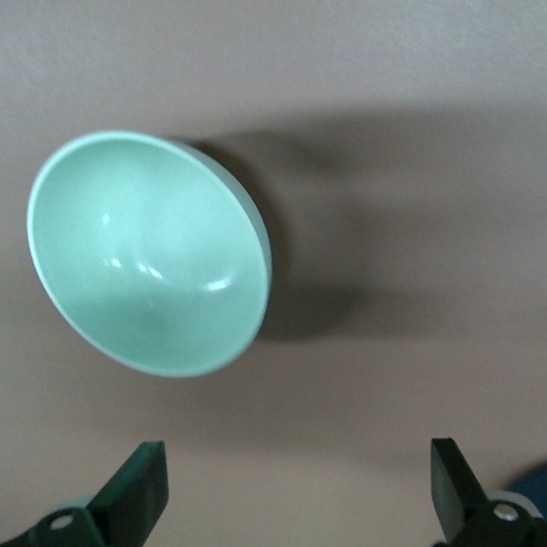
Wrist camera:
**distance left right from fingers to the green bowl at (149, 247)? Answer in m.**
left: 0.105

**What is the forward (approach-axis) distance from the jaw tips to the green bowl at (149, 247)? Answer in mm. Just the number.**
138

